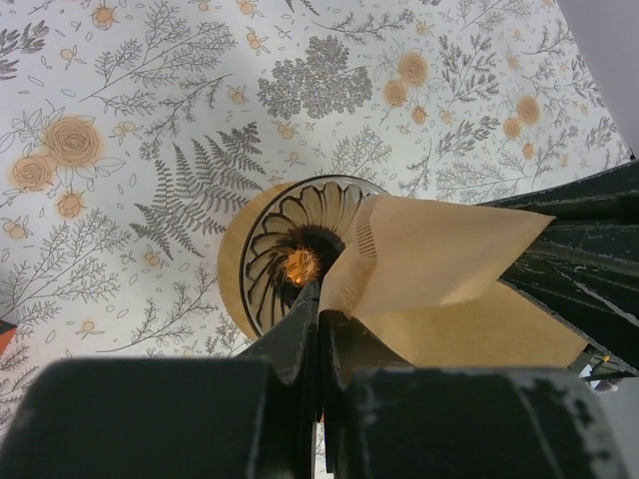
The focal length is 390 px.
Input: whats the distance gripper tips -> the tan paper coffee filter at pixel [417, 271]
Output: 4.1 cm
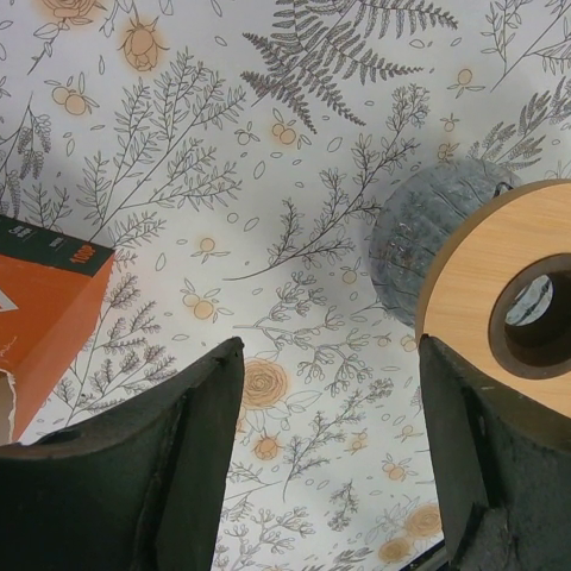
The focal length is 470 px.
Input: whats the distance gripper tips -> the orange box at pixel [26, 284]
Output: 14.5 cm
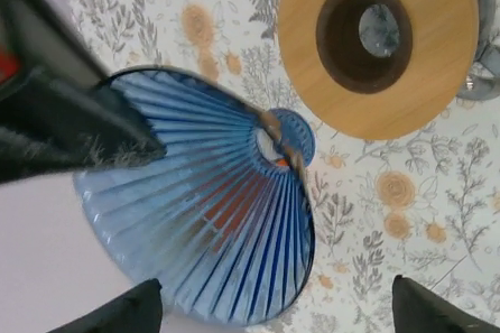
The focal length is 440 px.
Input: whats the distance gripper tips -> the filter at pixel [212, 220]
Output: 4.4 cm
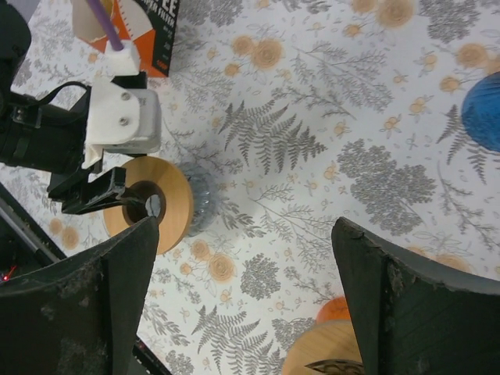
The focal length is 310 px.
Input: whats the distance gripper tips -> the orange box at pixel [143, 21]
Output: 39.7 cm
